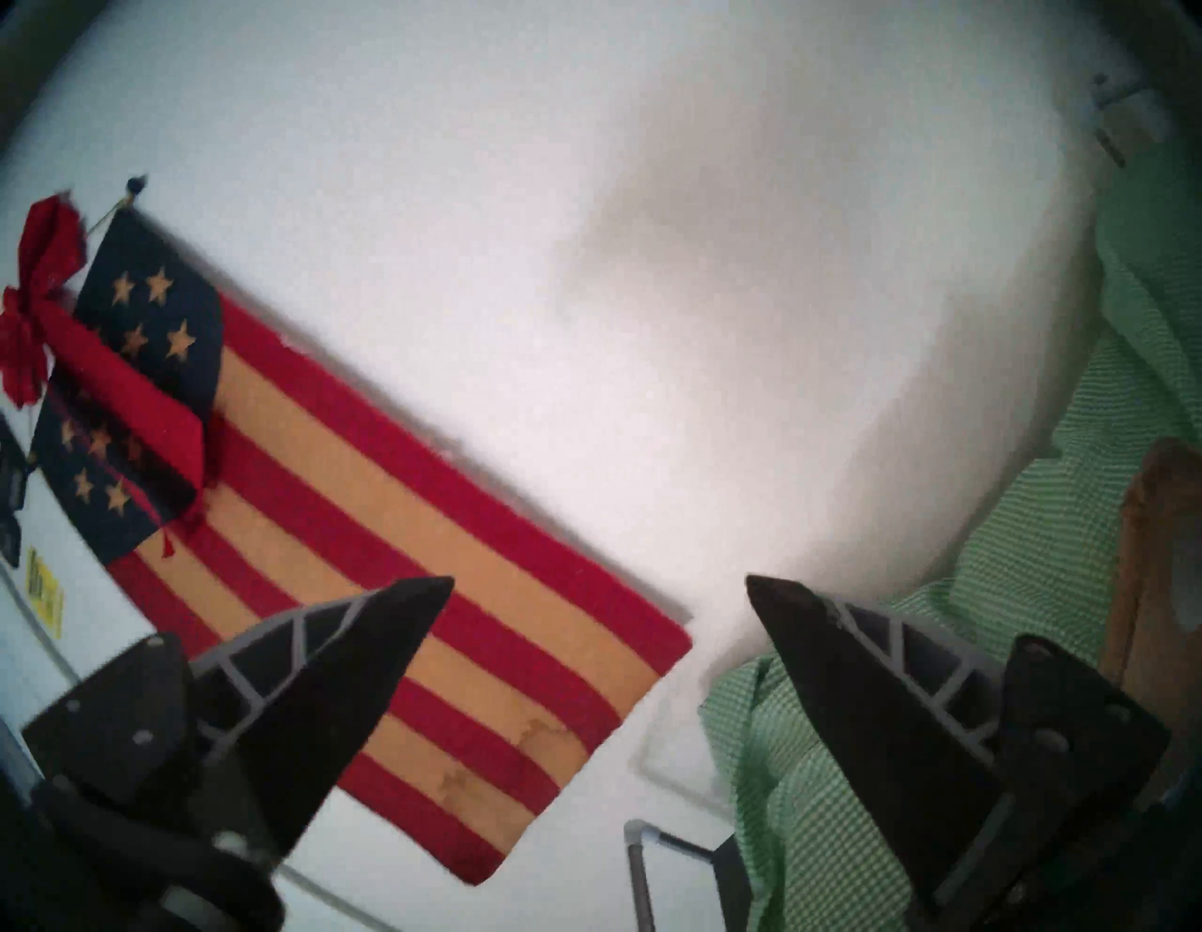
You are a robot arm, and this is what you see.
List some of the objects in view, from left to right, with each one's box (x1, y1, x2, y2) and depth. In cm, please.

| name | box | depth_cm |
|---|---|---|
| american flag | [33, 209, 689, 883] | 39.3 |
| gray metal frame | [624, 819, 751, 932] | 31.1 |

